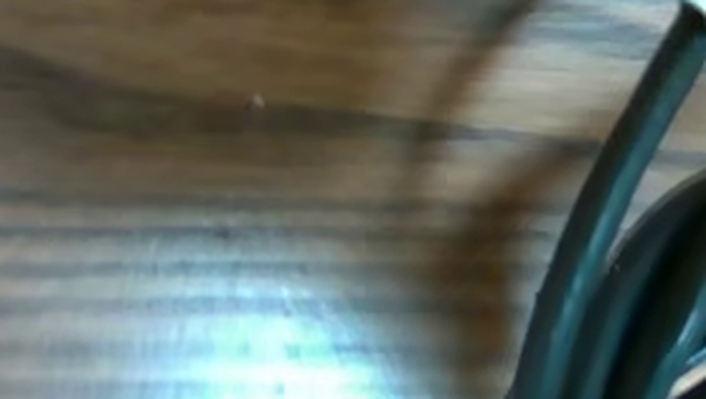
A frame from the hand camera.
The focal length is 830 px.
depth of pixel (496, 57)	9.2 centimeters
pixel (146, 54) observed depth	9.3 centimeters
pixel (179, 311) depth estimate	10.5 centimeters
